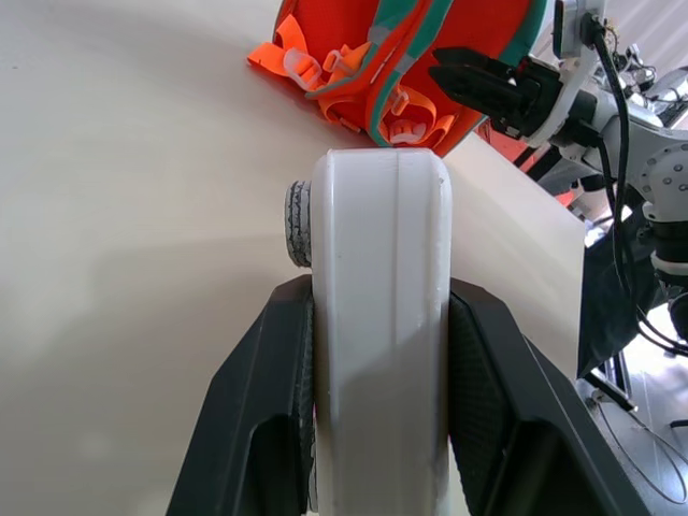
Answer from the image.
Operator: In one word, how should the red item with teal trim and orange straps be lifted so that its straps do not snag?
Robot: Carefully
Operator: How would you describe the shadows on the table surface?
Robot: Soft and diffuse
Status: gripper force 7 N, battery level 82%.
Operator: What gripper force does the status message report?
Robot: The reported gripper force is 7 N.
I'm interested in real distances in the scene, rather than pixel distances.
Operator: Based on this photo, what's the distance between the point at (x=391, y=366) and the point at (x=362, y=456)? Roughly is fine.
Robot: Approx. 2 cm.
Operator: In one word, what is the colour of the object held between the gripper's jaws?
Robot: White
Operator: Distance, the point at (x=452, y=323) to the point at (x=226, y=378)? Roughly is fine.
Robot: Approx. 4 cm.
